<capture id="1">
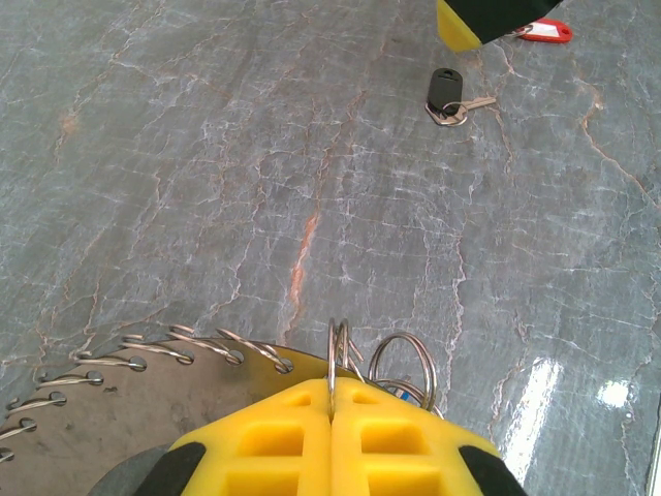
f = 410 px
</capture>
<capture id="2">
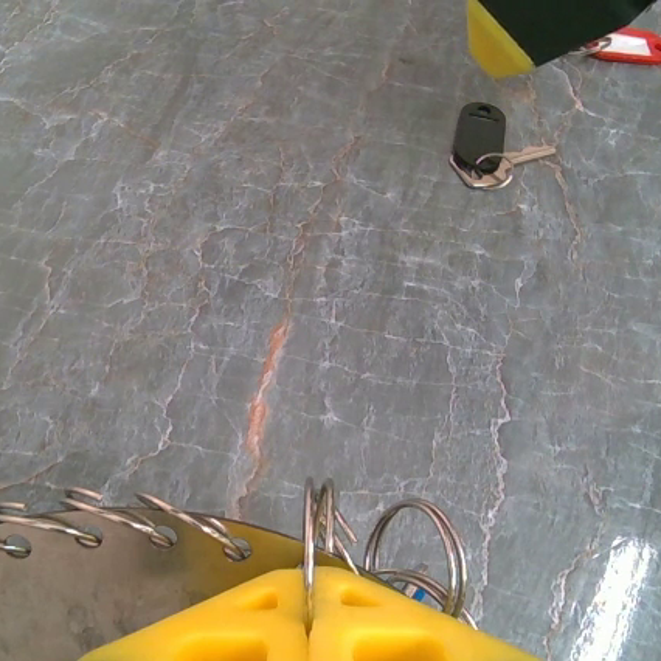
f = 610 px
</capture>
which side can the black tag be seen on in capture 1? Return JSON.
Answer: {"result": "right"}
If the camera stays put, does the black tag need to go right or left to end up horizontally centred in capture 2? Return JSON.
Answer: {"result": "left"}
